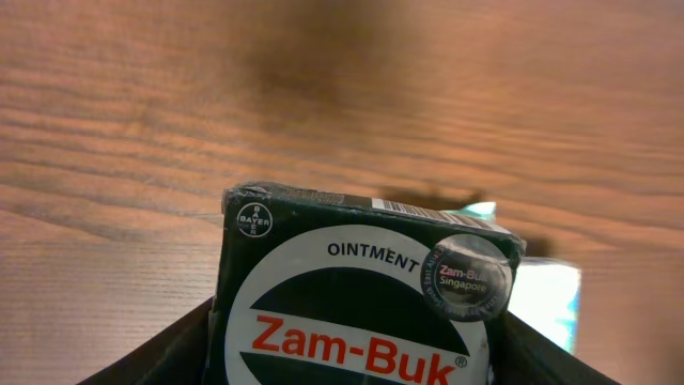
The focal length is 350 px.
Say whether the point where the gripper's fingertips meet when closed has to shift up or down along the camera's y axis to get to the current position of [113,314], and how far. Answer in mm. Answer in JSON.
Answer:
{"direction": "down", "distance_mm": 38}

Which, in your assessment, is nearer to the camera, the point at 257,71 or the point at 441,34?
the point at 257,71

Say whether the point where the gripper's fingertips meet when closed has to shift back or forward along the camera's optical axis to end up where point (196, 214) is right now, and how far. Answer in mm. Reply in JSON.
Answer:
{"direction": "forward", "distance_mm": 113}

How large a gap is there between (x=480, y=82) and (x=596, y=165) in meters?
0.118

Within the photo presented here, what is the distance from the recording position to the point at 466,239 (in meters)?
0.071

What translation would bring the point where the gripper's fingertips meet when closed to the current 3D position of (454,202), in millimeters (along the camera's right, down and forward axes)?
(78, -27, 148)

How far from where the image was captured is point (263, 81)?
21.1 centimetres

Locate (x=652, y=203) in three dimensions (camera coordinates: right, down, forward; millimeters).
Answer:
(251, 8, 280)

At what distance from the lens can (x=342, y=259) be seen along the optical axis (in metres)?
0.072

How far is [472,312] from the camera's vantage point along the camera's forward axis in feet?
0.238

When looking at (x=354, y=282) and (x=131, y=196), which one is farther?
(x=131, y=196)

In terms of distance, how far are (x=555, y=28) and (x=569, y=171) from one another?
106 millimetres

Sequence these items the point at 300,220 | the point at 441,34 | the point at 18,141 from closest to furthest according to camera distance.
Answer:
1. the point at 300,220
2. the point at 18,141
3. the point at 441,34

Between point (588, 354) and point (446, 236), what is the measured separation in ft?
0.972

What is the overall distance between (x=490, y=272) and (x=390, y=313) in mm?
22

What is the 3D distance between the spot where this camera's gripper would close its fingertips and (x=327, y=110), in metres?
0.152

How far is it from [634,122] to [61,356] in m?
0.427

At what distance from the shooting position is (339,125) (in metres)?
0.222

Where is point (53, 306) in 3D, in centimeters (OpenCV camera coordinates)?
(-16.6, 6.5, 19.6)

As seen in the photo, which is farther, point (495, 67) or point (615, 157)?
point (615, 157)

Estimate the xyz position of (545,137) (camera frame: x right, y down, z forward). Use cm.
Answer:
(14.9, -4.1, 25.4)

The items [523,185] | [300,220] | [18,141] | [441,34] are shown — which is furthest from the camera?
[523,185]

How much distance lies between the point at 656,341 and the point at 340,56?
0.347 m

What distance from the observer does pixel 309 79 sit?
0.709 ft

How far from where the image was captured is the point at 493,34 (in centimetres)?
24.1

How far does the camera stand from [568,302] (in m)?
0.233

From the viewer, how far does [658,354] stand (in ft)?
0.957
